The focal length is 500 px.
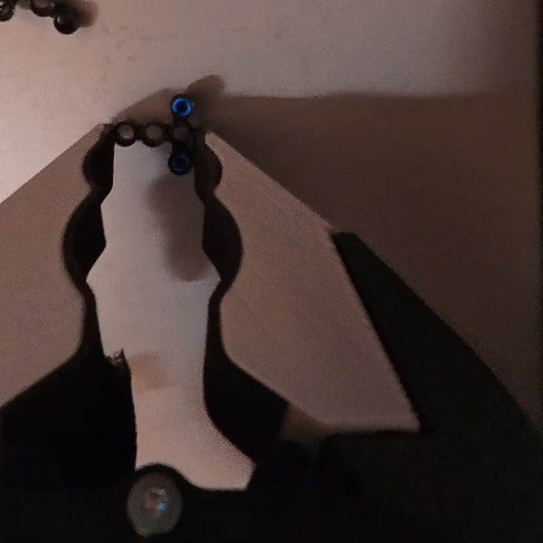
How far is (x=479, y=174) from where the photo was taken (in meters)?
0.165

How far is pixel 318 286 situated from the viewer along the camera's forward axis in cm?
8.9

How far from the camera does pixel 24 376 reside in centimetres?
6.6

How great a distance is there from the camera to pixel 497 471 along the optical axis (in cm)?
7.1

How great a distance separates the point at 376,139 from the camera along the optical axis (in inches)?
6.17

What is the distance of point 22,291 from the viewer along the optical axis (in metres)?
0.077

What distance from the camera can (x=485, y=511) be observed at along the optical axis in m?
0.067

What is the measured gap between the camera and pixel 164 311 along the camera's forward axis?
0.573 feet

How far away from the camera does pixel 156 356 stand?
182mm
